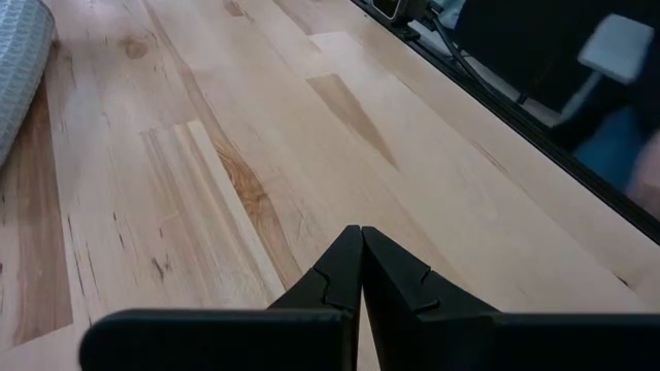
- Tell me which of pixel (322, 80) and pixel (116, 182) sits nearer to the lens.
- Pixel (116, 182)
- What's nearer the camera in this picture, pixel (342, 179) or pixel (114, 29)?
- Pixel (342, 179)
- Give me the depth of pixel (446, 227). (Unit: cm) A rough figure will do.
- About 22 centimeters
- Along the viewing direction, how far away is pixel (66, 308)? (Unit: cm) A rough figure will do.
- About 16 centimeters
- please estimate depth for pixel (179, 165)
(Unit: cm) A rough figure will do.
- About 23 centimeters
